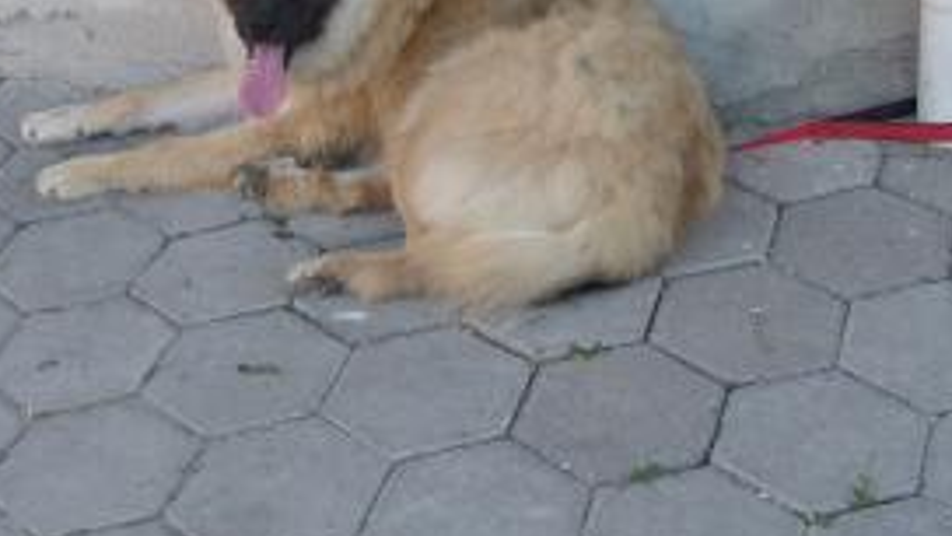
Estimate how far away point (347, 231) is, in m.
4.355
